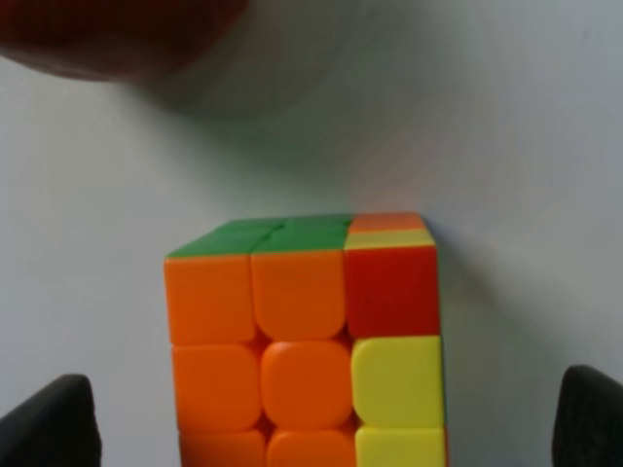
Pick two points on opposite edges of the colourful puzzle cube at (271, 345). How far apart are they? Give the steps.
Actual span ≈ 5.3 cm
Edge pixels: (172, 350), (439, 338)
Apparent span = √((439 − 172)² + (350 − 338)²) = 267 px
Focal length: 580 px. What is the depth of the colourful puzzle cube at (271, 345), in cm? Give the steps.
Depth = focal length × actual span ÷ apparent span = 580 × 5.3 ÷ 267 = 11.5 cm
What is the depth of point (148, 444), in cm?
18.6
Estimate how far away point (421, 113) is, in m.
0.162
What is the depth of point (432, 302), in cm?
11.3
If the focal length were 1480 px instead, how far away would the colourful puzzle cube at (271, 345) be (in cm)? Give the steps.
Depth = focal length × actual span ÷ apparent span = 1480 × 5.3 ÷ 267 = 29.4 cm
